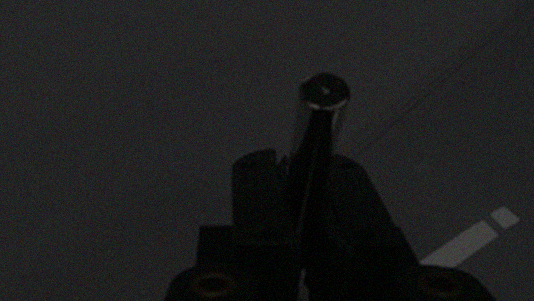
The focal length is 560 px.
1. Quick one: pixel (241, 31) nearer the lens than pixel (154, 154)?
no
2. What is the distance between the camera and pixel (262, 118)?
Maybe 152 millimetres.
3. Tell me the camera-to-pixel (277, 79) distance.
I'd estimate 160 millimetres.
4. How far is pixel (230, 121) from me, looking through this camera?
Close to 151 millimetres.
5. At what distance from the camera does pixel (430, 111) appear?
156 millimetres.
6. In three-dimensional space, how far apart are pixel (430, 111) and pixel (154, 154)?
Looks like 76 millimetres.
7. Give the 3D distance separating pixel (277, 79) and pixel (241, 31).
Approximately 23 millimetres.
